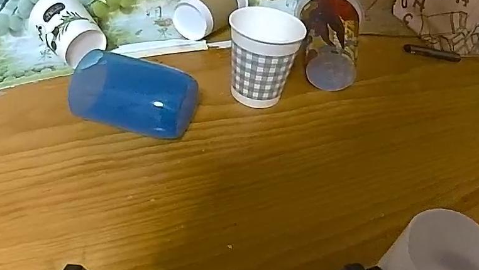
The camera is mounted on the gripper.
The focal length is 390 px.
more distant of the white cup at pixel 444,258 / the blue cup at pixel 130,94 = The blue cup
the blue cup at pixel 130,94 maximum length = 10.9 cm
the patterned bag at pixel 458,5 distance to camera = 45.0 cm
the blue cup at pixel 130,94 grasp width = 6.1 cm
